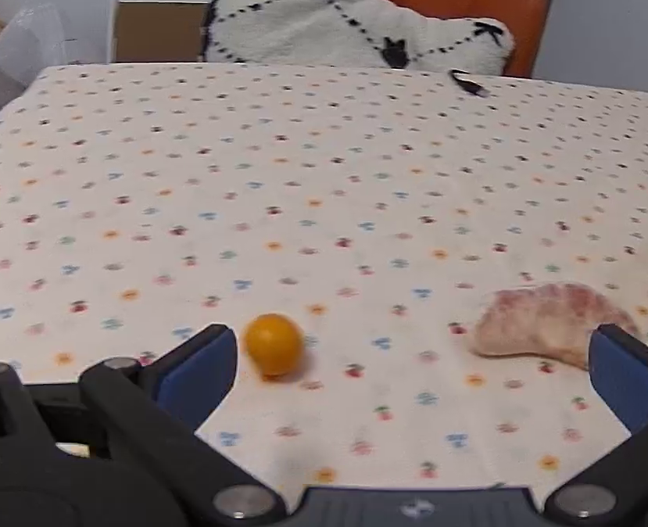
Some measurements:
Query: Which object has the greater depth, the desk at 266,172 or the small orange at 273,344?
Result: the desk
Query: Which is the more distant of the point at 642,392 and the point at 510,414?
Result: the point at 510,414
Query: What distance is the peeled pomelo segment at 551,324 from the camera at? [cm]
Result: 25.7 centimeters
